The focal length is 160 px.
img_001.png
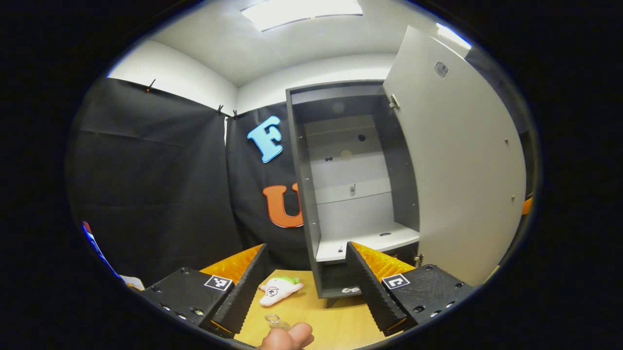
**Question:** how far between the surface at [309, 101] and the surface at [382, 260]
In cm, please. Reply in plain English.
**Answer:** About 53.1 centimetres.

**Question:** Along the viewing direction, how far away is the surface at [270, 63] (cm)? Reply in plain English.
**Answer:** Estimated at 143.2 centimetres.

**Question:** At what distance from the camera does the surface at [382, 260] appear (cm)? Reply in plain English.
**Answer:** Estimated at 9.6 centimetres.

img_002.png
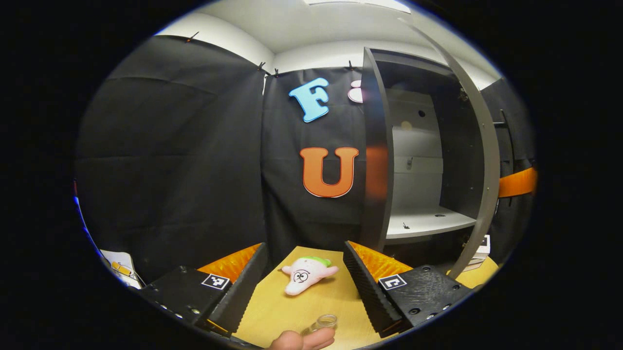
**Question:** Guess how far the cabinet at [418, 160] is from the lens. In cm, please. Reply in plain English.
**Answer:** Estimated at 51.5 centimetres.

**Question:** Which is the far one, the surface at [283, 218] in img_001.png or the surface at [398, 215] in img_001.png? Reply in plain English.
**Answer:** I think the surface at [283, 218] in img_001.png.

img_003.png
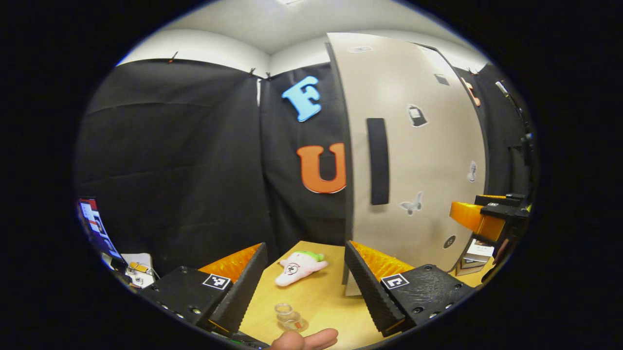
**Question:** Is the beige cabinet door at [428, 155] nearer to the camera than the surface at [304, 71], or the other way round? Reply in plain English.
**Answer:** The beige cabinet door at [428, 155] is in front.

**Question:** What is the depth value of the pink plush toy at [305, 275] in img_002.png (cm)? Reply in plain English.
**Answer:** 43.1 centimetres from the camera.

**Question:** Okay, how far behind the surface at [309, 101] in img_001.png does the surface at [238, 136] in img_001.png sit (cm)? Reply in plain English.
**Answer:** 53.9 centimetres farther.

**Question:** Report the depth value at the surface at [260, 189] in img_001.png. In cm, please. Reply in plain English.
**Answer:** Approximately 92.9 centimetres.

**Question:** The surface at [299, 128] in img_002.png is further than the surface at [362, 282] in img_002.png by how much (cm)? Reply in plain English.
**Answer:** Looks like 77.1 centimetres.

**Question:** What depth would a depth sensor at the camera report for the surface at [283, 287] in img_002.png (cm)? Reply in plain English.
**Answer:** Roughly 42.8 centimetres.

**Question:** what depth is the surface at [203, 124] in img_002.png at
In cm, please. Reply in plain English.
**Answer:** That's 55.1 centimetres.

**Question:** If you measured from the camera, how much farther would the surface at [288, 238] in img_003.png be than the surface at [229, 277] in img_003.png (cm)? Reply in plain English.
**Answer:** 86.9 centimetres more distance.

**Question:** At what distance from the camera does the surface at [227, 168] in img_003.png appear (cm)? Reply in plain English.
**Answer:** Close to 76.0 centimetres.

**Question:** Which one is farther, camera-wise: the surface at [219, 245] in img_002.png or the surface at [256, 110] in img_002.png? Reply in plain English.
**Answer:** The more distant is the surface at [256, 110] in img_002.png.

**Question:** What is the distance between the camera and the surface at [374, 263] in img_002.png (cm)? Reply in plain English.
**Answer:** Its depth is about 9.7 centimetres.

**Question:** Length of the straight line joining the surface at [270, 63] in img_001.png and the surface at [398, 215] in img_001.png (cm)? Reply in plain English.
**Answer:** That's roughly 223.4 centimetres.

